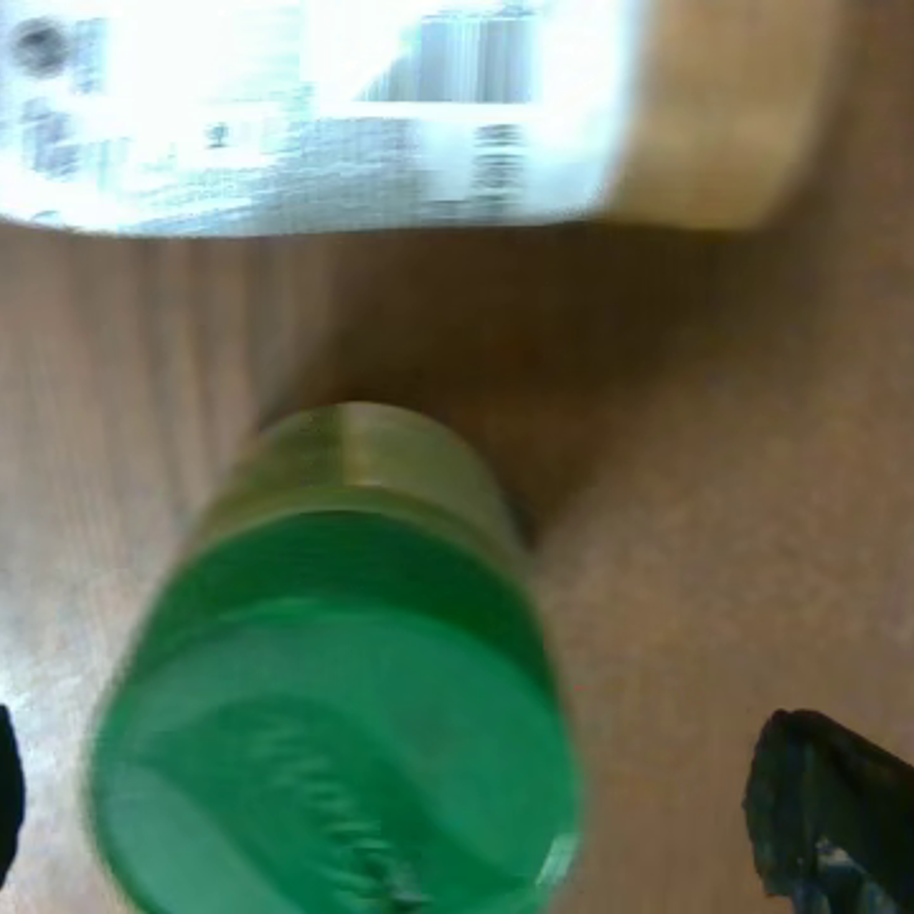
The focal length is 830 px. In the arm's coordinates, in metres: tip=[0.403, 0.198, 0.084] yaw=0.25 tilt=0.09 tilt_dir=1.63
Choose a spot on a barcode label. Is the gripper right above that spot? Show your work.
Barcode label: pixel (468, 62)
Spot straight below the gripper: (371, 727)
Gap right in the image ~ 0.013 m
Gap up in the image ~ 0.078 m
Image right, in the arm's axes = (cos(yaw), sin(yaw)) = (cos(0.25), sin(0.25)) = (0.969, 0.247)
Image up, in the arm's axes = (-sin(yaw), cos(yaw)) = (-0.247, 0.969)
Move = gap right * image right + gap up * image up = 0.013 * (0.969, 0.247) + 0.078 * (-0.247, 0.969) = (-0.007, 0.079) m
Target = tip + move = (0.403, 0.198) + (-0.007, 0.079) = (0.396, 0.277) m
Length of the move = sqrt((-0.007)**2 + 0.079**2) = 0.079 m
Lined up (within 0.02 m)? 0.079 >= 0.02, so no
